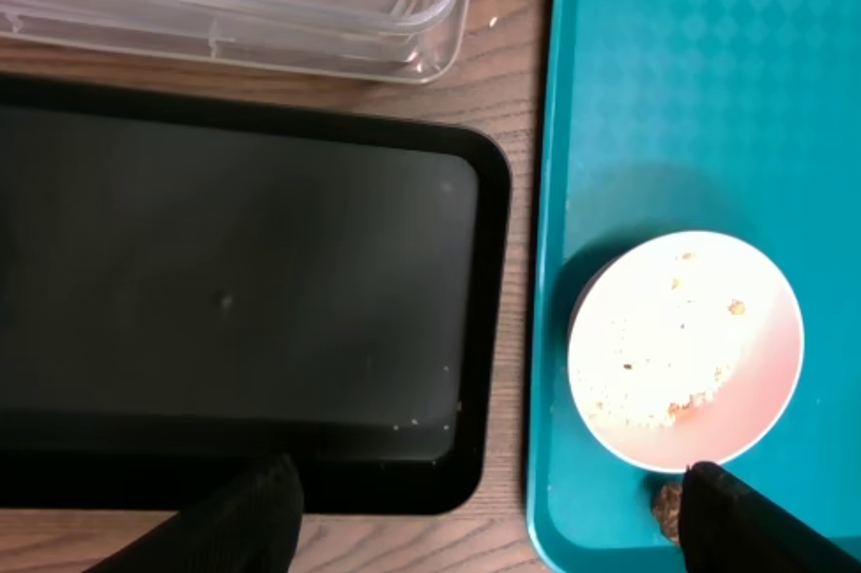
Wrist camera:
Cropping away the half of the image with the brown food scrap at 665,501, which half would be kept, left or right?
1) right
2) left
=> 2) left
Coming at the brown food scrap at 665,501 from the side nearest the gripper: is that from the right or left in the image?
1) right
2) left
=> 2) left
